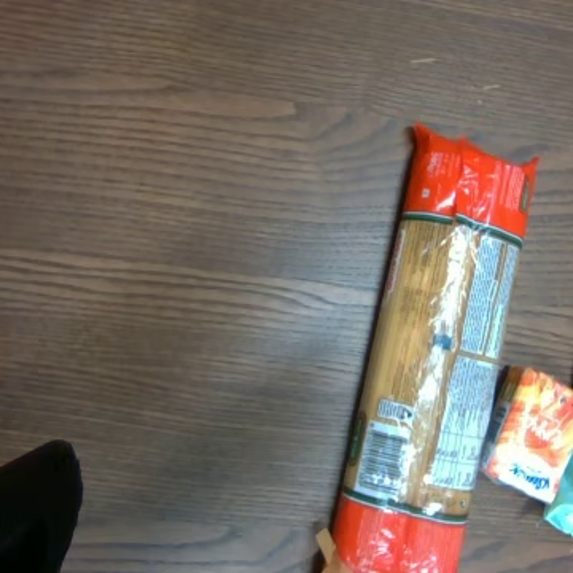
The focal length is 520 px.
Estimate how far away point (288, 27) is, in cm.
36.4
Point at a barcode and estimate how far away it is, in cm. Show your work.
Location: (381, 471)
Endpoints: (376, 493), (389, 433)
Span in the image = sqrt((389 - 376)**2 + (493 - 433)**2) = 61 px
Physical span ~ 3.7 cm
Depth = focal length * physical span / span in the image = 520 * 3.7 / 61 = 31.5 cm
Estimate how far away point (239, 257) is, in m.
0.35
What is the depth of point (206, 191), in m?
0.35
